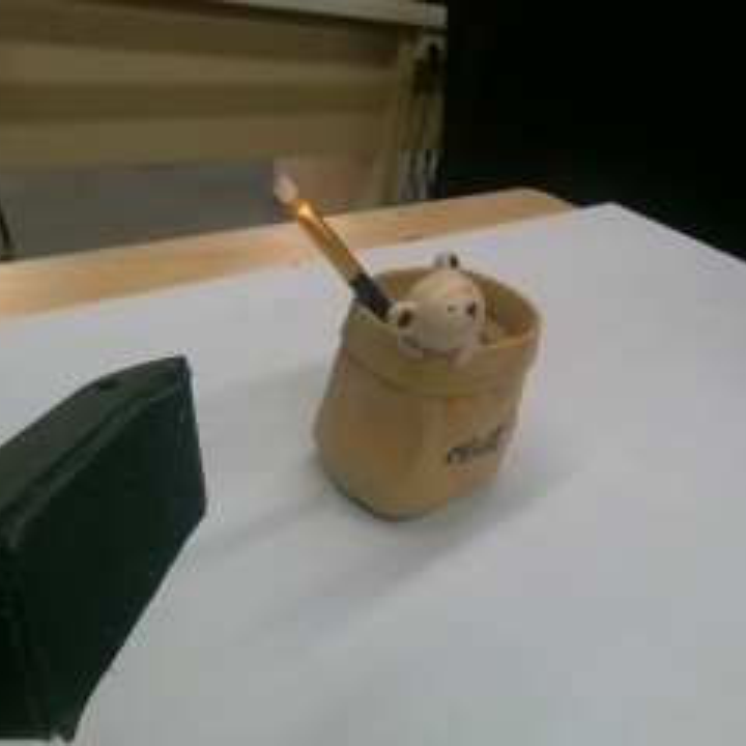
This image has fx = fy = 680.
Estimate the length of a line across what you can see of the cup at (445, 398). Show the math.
Actual span ≈ 7.3 cm
Edges: (333, 367), (513, 417)
Span in the image = sqrt((513 - 333)^2 + (417 - 367)^2) = 187 px
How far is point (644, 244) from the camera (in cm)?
61.4
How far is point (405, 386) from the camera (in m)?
0.236
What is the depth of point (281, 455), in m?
0.284
